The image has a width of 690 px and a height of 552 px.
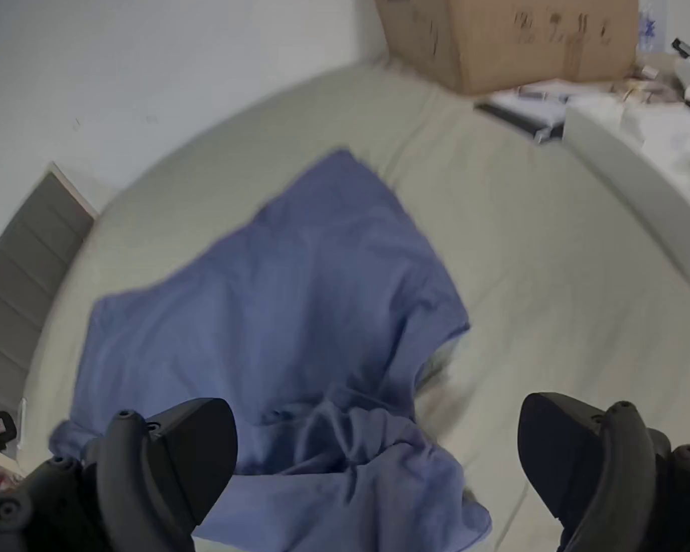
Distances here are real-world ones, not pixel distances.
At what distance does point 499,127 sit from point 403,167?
17.2 cm

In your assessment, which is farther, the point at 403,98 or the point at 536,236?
the point at 403,98

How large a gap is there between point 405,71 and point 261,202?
54.2 cm

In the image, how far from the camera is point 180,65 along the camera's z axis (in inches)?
28.68

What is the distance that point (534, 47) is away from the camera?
338mm

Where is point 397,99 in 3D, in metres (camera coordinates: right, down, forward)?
(0.101, -0.359, 0.502)

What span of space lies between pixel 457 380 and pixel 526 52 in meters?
0.579

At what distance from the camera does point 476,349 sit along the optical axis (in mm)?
204

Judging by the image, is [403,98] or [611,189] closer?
[611,189]

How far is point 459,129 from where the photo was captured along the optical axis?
37.3cm

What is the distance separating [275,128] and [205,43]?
0.550 m

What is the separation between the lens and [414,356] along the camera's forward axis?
0.204m

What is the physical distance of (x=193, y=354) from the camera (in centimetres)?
29.3

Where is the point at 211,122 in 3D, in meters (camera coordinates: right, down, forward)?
(-0.528, -0.581, 0.924)

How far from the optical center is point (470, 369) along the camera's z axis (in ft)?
0.646

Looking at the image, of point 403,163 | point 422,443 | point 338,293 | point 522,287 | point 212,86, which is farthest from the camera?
point 212,86

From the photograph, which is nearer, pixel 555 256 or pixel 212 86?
pixel 555 256

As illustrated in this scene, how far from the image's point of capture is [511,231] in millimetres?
250

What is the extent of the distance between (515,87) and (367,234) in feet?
1.528

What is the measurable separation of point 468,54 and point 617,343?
0.499 metres

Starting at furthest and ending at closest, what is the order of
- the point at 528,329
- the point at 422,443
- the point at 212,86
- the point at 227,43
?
the point at 212,86
the point at 227,43
the point at 528,329
the point at 422,443

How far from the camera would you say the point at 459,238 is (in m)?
0.267

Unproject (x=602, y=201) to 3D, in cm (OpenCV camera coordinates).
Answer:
(28.6, -8.3, 22.3)
